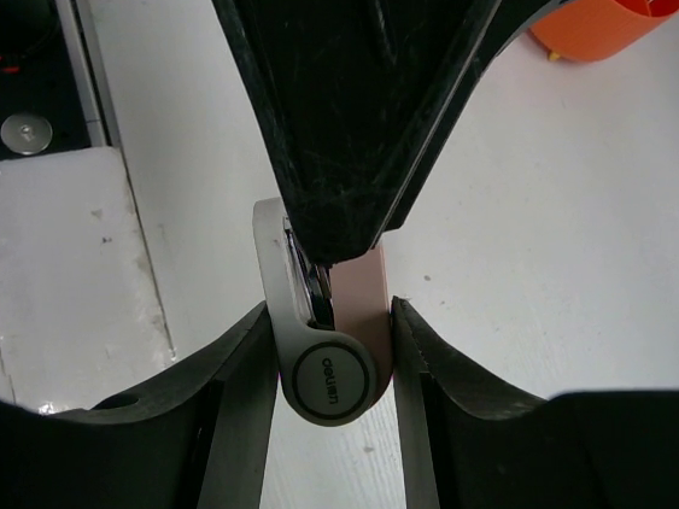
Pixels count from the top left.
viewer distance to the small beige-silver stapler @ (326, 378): 13 cm
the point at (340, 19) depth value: 8 cm
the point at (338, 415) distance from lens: 13 cm
